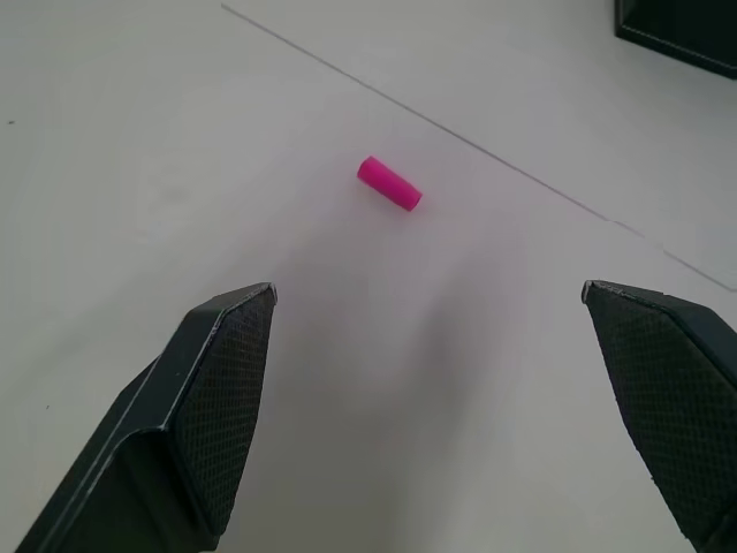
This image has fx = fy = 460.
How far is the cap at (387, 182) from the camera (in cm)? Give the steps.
True size ≈ 3.2 cm
Edge pixels: (360, 164), (417, 203)
Apparent size = √((417 - 360)² + (203 - 164)²) = 69 px
Depth = focal length × true size / apparent size = 460 × 3.2 / 69 = 21.3 cm
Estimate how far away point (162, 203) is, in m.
0.20
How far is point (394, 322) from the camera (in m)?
0.19
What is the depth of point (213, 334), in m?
0.07
